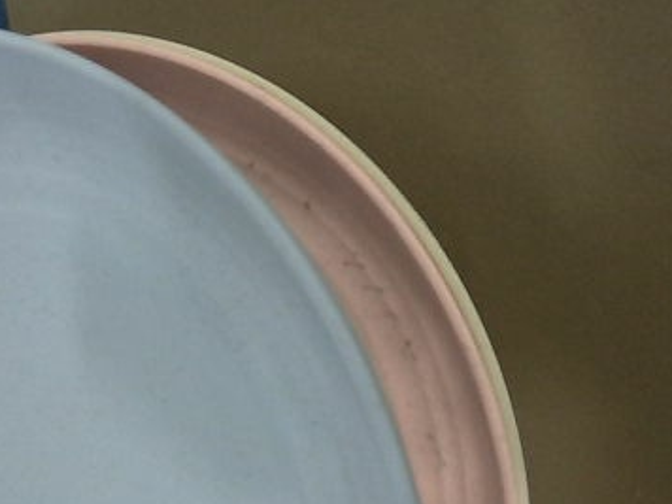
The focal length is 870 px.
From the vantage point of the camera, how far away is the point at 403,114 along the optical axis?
215 millimetres

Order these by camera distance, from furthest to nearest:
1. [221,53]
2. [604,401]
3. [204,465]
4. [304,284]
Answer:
[221,53] → [604,401] → [204,465] → [304,284]

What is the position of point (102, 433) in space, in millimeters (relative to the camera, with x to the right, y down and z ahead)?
(-50, 39, 194)

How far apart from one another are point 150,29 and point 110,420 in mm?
107

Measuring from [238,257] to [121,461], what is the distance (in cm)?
5.6

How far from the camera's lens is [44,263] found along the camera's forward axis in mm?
193

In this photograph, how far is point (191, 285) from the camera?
0.179 m

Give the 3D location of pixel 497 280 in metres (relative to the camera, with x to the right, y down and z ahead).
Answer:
(0.039, 0.007, 0.212)

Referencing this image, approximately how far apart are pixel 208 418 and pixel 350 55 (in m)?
0.095

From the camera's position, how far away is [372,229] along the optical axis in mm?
205

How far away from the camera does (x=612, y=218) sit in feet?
0.659

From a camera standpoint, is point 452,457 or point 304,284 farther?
point 452,457

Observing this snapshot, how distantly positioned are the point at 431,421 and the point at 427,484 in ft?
0.050

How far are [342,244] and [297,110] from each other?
0.034 metres

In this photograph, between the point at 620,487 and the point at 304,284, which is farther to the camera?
the point at 620,487

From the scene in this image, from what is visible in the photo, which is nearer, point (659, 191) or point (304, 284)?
point (304, 284)

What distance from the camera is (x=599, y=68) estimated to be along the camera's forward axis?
19.7 centimetres

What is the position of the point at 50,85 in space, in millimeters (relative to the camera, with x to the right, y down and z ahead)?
(-56, -33, 172)

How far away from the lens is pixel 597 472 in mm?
210

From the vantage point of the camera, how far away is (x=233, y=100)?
0.685 ft

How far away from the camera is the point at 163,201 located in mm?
176

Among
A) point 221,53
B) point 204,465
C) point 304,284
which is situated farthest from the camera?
point 221,53

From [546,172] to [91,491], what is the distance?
125 mm
